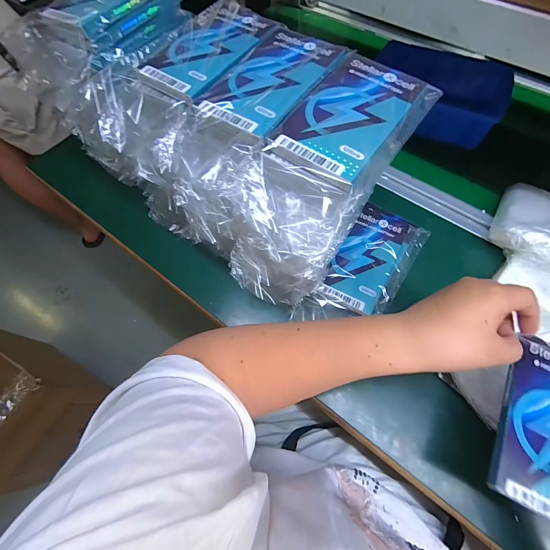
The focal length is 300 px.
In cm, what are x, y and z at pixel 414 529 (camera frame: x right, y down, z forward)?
(13.1, 23.7, 28.3)

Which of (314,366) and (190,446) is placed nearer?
(190,446)

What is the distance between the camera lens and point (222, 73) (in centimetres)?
27.2

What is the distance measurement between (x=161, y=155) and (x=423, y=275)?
33.6 cm

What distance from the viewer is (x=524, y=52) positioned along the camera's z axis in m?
0.253

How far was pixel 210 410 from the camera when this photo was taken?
20.4 cm

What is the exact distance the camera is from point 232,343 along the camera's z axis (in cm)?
25.5

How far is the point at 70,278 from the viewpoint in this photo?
1217mm

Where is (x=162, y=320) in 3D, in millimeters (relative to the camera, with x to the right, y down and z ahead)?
(-411, 163, 1122)

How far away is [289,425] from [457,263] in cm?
31.2

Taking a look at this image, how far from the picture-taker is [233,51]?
281 millimetres

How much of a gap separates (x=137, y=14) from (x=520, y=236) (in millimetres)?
499

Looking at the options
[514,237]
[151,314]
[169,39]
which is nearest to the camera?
[169,39]

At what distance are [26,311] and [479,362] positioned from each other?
81.88 inches

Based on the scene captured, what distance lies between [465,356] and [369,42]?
2.255 feet

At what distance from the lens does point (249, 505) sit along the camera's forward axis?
156 mm

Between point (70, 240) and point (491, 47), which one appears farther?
point (70, 240)

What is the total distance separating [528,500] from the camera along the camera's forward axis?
0.701ft

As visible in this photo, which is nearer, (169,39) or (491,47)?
(491,47)

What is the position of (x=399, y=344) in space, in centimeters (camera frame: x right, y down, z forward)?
(9.6, 5.3, 22.8)

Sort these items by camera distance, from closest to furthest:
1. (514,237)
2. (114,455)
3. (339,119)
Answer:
(114,455), (339,119), (514,237)

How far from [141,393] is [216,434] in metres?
0.064

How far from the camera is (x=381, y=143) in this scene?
22.9 centimetres
